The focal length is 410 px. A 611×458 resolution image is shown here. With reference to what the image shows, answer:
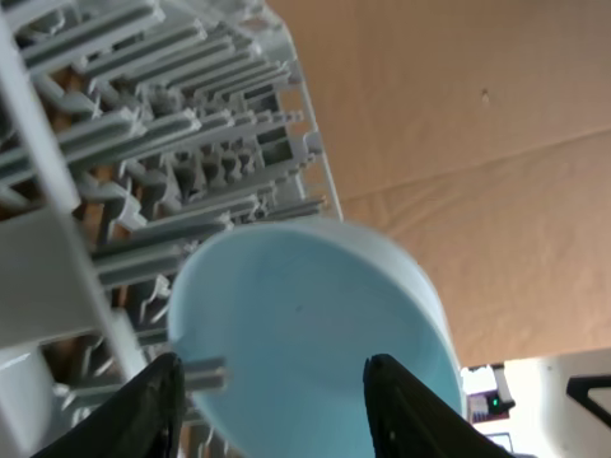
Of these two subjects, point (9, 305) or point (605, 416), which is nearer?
point (9, 305)

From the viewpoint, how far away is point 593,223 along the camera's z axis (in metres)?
0.751

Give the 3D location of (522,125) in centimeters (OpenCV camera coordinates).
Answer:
(36.4, -17.5, 71.9)

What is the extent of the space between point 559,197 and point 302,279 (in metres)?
0.721

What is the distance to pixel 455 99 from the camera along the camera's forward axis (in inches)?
28.46

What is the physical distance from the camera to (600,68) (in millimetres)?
674

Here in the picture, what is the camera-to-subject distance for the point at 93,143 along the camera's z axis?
0.199 m

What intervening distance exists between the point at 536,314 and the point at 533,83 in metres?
0.428

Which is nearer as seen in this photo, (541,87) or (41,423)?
(41,423)

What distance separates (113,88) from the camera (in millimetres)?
278

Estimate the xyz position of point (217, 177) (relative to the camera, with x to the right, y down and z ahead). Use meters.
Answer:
(-0.089, -0.051, 0.406)

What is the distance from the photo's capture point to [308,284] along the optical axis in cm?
18.2

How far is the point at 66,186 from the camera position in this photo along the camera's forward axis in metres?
0.098

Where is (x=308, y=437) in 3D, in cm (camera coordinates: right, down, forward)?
(0.1, 9.2, 18.2)

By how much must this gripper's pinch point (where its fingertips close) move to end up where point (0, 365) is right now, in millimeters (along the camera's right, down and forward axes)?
(-76, 4, 12)

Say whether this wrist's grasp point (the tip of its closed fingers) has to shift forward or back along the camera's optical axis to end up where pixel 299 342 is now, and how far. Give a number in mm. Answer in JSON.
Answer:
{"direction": "forward", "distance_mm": 96}

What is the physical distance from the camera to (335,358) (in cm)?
19.0

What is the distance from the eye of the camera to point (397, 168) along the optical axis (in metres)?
0.774

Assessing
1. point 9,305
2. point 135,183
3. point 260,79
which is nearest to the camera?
point 9,305

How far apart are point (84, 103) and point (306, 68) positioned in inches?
22.53

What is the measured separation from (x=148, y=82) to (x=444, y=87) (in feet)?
1.827

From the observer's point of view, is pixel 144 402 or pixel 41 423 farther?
pixel 41 423

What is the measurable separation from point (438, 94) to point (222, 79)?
17.07 inches

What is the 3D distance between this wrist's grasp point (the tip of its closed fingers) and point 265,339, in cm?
9.6

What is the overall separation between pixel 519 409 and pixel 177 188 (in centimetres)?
304.6

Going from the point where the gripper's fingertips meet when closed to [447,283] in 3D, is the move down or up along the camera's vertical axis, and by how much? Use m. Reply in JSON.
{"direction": "down", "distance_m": 0.072}

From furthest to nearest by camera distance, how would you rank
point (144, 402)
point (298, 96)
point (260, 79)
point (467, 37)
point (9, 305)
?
point (467, 37), point (298, 96), point (260, 79), point (9, 305), point (144, 402)
